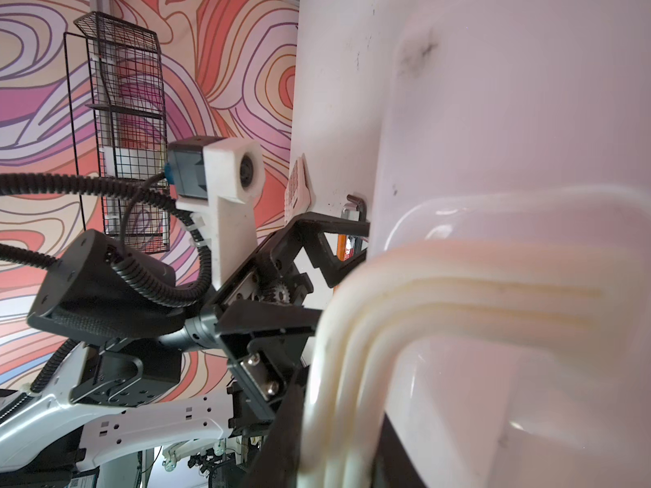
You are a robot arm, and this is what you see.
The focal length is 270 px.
Input: Find the depth of the surface at column 337, row 90.
a: 790 mm
b: 422 mm
Output: b
Input: Tell me how far into the scene the surface at column 23, row 83 sits, measured from the camera.
a: 507 mm
b: 1605 mm
c: 902 mm
Output: a
Input: Check whether the distance from the camera to the surface at column 233, row 99 exceeds 300 mm.
a: Yes
b: No
Output: a
Input: If you measured straight from the surface at column 385, row 385 to the surface at column 233, row 99 with a ruler, what would you get?
a: 720 mm
b: 410 mm
c: 1263 mm
d: 234 mm
Output: a
Input: Estimate how far from the lens the surface at column 188, row 29 is.
a: 1258 mm
b: 585 mm
Output: b
